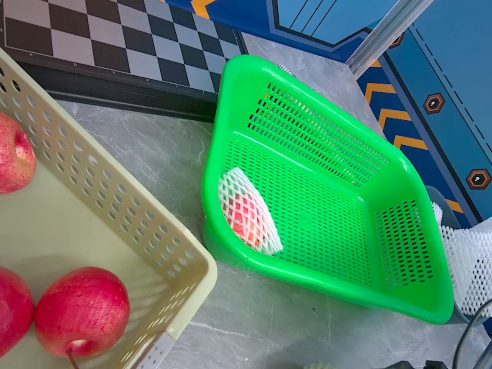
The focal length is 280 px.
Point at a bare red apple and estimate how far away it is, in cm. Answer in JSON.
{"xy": [83, 306], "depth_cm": 19.0}
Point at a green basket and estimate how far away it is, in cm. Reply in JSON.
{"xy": [339, 185], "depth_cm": 50.5}
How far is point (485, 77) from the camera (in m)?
0.599
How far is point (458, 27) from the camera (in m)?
0.621
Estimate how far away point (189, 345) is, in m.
0.273
